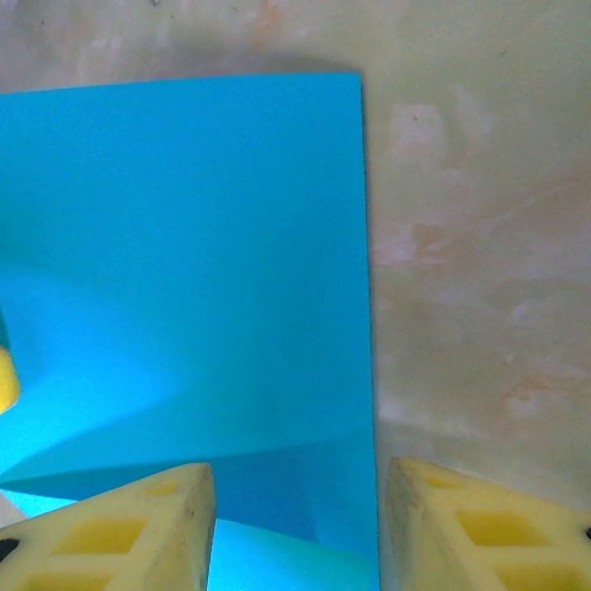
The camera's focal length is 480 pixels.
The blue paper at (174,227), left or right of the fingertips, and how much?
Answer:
Left 0.031 meters.
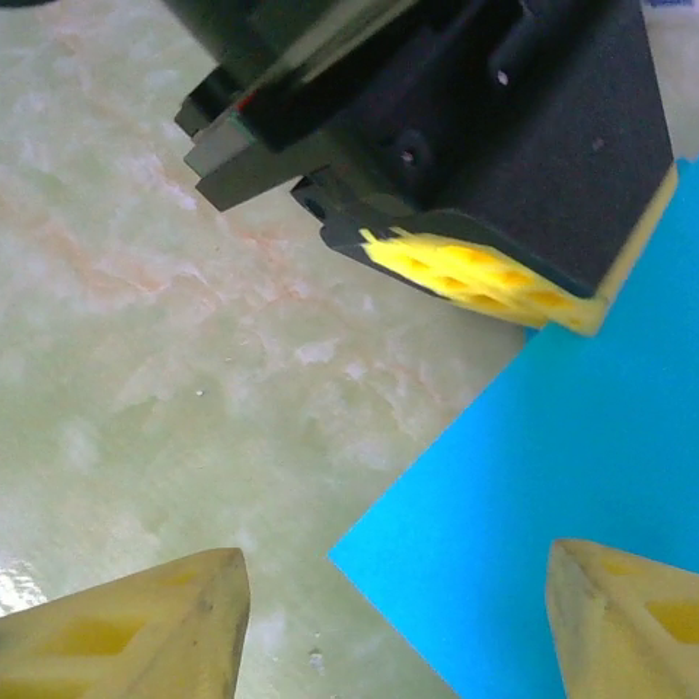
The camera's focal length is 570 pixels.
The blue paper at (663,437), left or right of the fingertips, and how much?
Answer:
Right 0.068 meters.
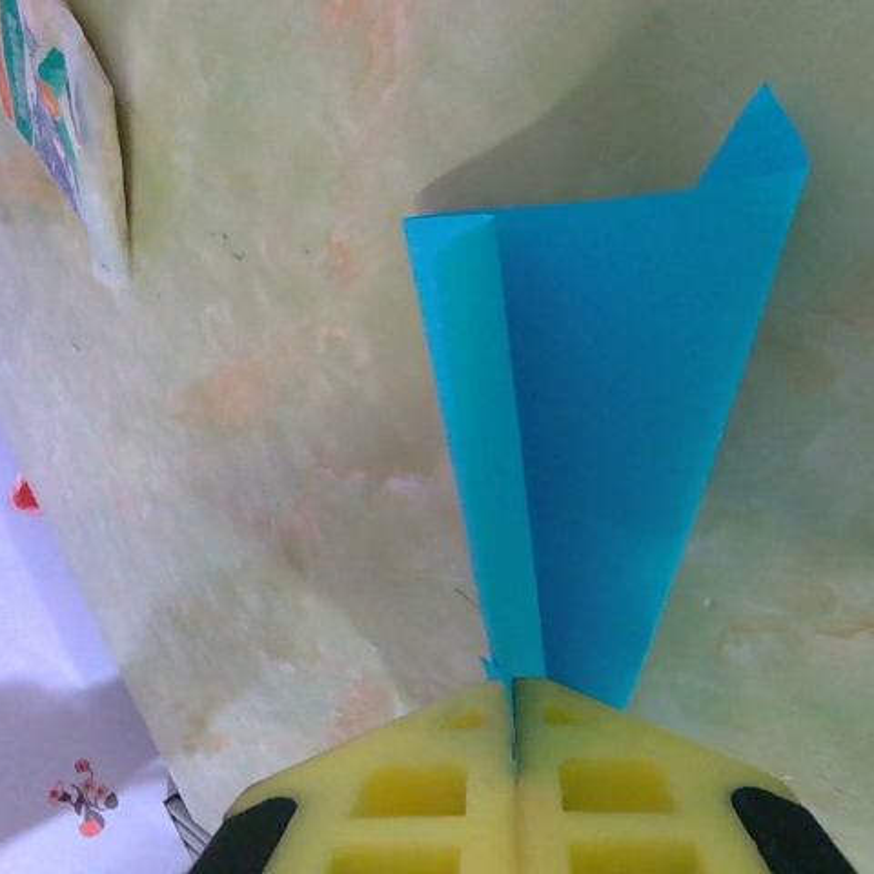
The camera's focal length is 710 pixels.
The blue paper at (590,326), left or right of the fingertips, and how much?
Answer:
Right 0.012 meters.
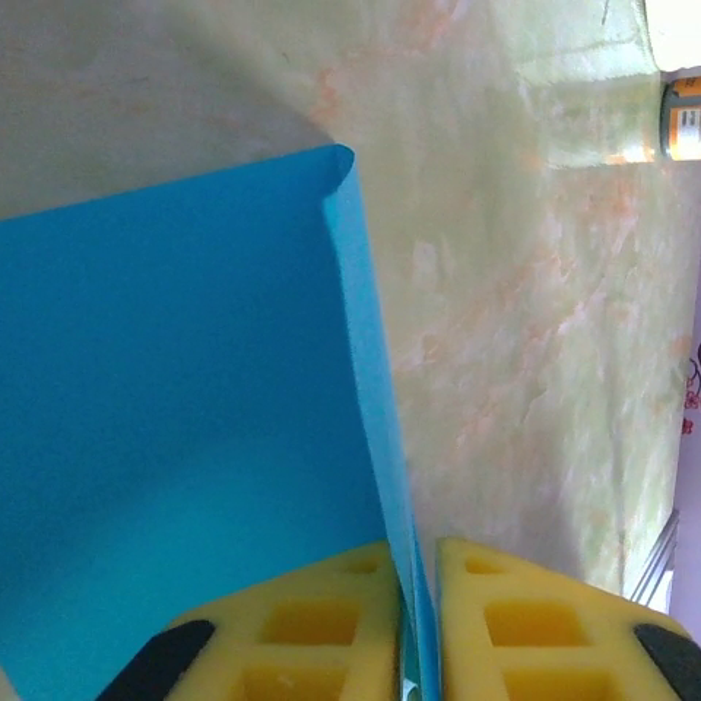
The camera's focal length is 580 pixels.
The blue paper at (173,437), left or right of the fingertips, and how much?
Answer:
Left 0.044 meters.
